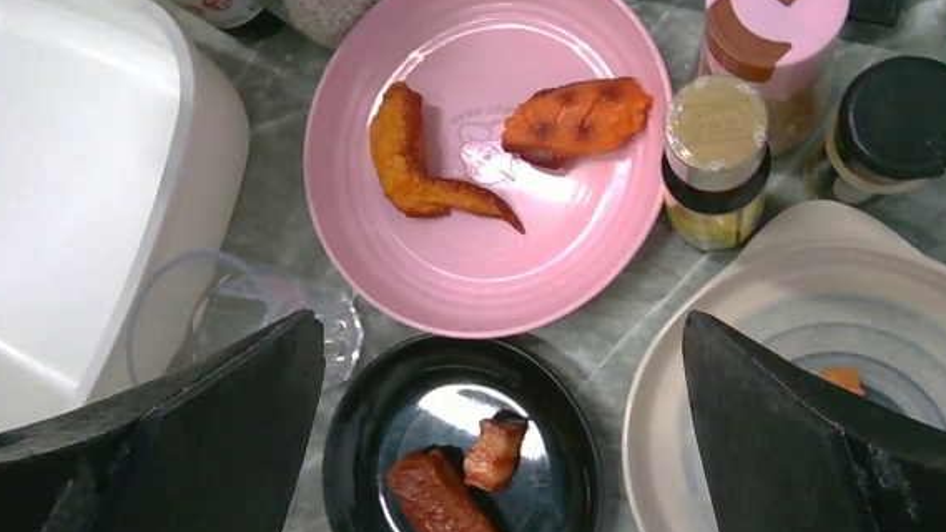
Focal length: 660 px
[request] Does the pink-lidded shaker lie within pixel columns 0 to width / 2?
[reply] no
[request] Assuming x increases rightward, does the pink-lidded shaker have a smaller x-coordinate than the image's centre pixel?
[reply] no
